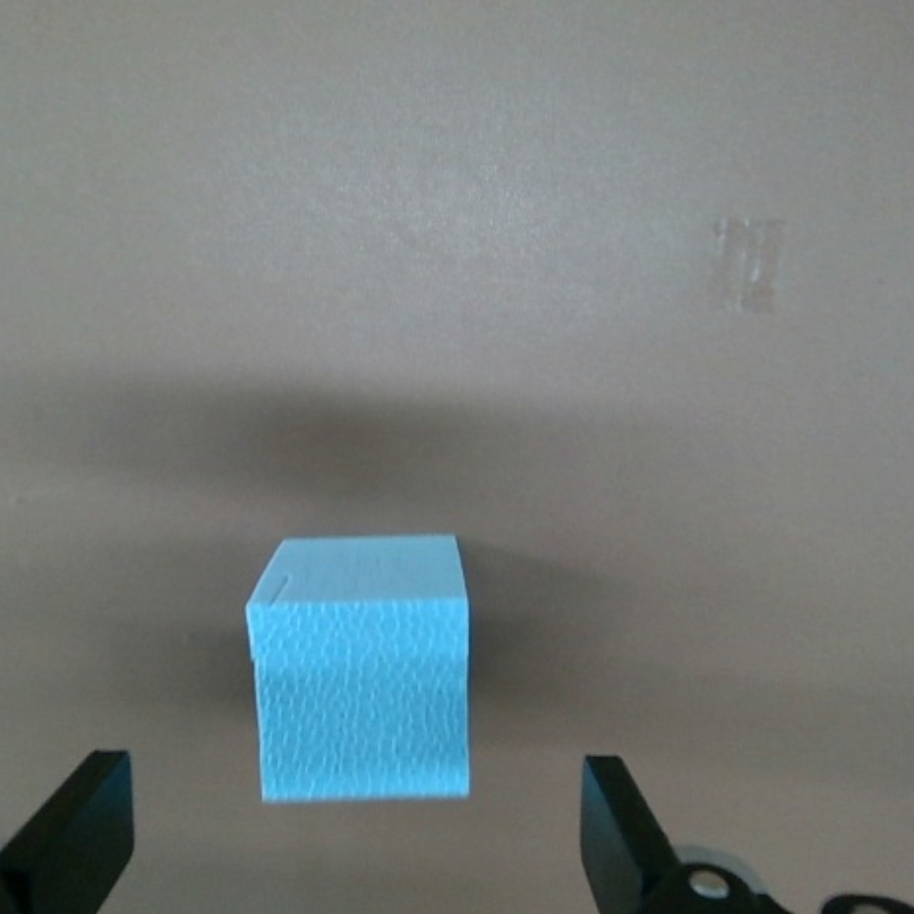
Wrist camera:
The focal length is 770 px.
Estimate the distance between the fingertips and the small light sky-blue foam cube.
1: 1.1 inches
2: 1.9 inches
2
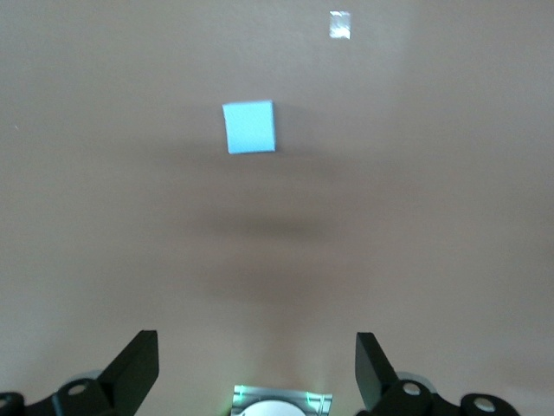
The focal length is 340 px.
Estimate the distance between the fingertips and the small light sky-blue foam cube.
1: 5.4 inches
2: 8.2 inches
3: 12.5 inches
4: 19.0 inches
3
